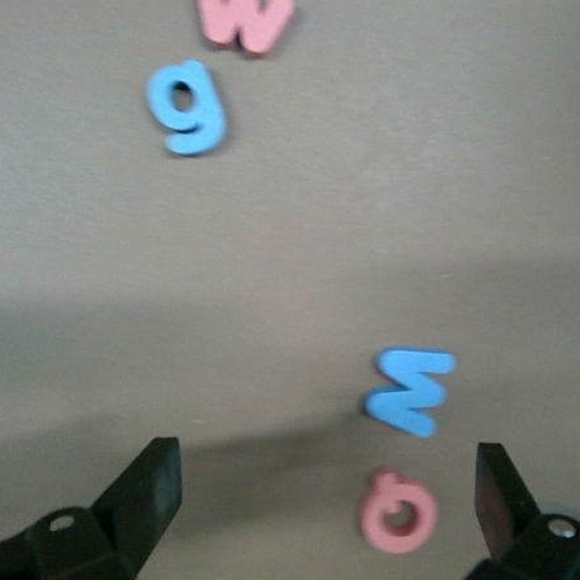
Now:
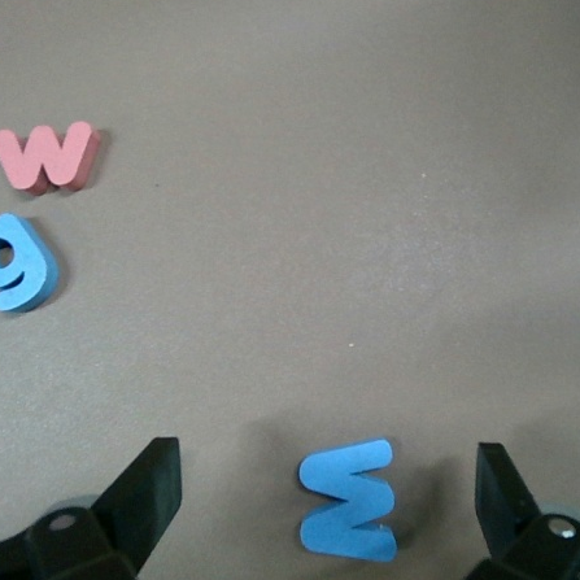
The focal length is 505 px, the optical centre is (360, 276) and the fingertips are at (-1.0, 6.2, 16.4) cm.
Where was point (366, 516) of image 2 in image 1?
[421, 404]
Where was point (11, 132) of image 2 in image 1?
out of view
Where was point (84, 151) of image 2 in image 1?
[279, 25]
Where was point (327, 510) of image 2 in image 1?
[393, 392]
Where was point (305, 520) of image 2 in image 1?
[374, 395]
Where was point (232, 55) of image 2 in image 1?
out of view
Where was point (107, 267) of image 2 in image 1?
[268, 141]
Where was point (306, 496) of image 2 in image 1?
[381, 377]
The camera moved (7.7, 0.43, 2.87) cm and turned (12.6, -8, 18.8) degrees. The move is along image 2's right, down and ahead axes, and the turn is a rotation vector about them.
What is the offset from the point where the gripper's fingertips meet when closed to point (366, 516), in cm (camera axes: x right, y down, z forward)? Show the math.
In image 1: (421, 404)
Lens distortion: small
Without the rotation = (421, 404) rotated by (-12.6, 8, -18.8) degrees = (564, 493)
Disparity in x = 564 - 366 = 198 px
Pixels from centre = 564 - 360 = 204 px
Depth = (focal length × move right - pixels from centre × move ahead) / disparity = (505 × 7.7 - 204 × 2.87) / 198 = (3888.5 - 585.48) / 198 = 3303.02 / 198 = 16.7 cm
Right of the camera = (x - centre x) × depth / focal length = (366 - 360) × 16.7 / 505 = 0.2 cm
Down from the camera = (y - centre y) × depth / focal length = (516 - 276) × 16.7 / 505 = 7.9 cm
Offset = (right, down, depth) - fingertips = (0.2, 7.9, 16.7) - (-1.0, 6.2, 16.4) = (1.2, 1.7, 0.3) cm
Between the fingers? no
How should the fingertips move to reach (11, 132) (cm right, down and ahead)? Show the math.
In image 1: out of view, so can't triangulate
Depth by eye ≈ 18.6 cm
Right of the camera ≈ -13.1 cm
Down from the camera ≈ -5.4 cm
Offset = (right, down, depth) - fingertips = (-13.1, -5.4, 18.6) - (-1.0, 6.2, 16.4) = (-12.1, -11.6, 2.2) cm
Between the fingers? no
